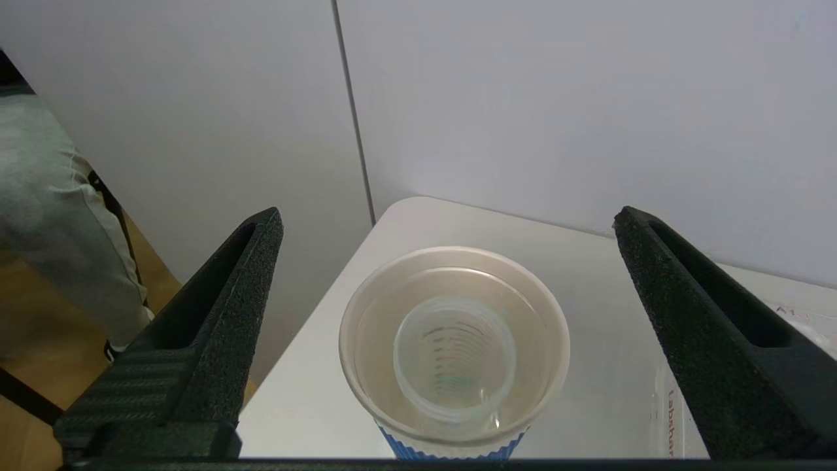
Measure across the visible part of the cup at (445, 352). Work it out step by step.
Physical span ≈ 8.0 cm
Edge pixels: (340, 352), (569, 352)
Span in the image = 569 − 340 = 229 px
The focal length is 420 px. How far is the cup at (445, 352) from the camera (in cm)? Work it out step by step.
Depth = focal length × physical span ÷ span in the image = 420 × 8.0 ÷ 229 = 14.7 cm
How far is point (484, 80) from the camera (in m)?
0.26
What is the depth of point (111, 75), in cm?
43.6
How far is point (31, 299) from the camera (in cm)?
127.9
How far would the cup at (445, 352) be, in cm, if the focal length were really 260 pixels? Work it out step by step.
Depth = focal length × physical span ÷ span in the image = 260 × 8.0 ÷ 229 = 9.1 cm
